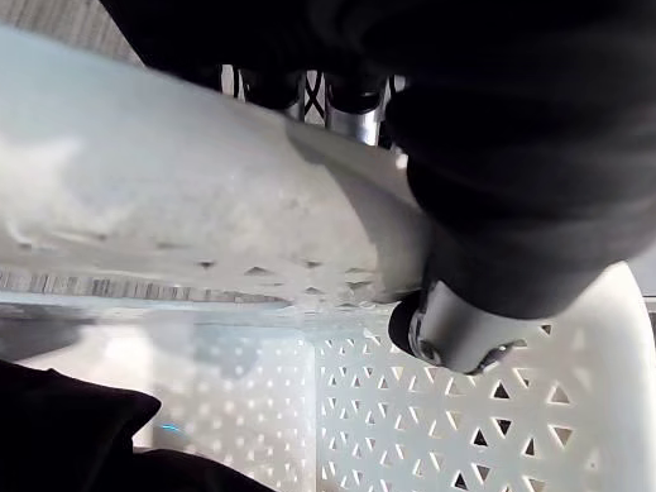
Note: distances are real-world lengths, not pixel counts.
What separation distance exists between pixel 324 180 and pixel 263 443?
260mm

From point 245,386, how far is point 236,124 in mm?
254

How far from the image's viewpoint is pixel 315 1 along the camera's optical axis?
0.049m

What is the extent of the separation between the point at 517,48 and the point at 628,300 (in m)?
0.089

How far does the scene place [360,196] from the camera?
6.6 cm

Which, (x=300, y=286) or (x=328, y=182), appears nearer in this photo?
(x=328, y=182)

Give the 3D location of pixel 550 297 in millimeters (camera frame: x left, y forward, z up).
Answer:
(-37, 63, -9)

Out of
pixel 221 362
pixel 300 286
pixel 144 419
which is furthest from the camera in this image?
pixel 221 362

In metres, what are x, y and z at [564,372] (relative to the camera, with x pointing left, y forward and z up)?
(-0.065, 0.103, -0.035)

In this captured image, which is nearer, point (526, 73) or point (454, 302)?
point (526, 73)

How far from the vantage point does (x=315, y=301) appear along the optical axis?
11.1 cm

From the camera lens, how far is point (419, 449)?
0.180 m

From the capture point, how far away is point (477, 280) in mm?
63

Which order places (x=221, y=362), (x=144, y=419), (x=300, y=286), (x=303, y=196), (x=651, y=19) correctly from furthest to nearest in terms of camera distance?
(x=221, y=362)
(x=144, y=419)
(x=300, y=286)
(x=303, y=196)
(x=651, y=19)

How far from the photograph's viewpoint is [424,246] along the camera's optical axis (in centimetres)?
7.9

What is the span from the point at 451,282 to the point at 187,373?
0.236m

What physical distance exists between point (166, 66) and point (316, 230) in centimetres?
4.6

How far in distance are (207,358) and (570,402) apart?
226mm

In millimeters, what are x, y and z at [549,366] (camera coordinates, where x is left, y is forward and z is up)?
(-64, 109, -35)

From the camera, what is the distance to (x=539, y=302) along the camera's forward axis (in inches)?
2.53

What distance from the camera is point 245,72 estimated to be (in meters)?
0.086

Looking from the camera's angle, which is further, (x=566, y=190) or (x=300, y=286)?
(x=300, y=286)

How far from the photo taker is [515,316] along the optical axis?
67mm
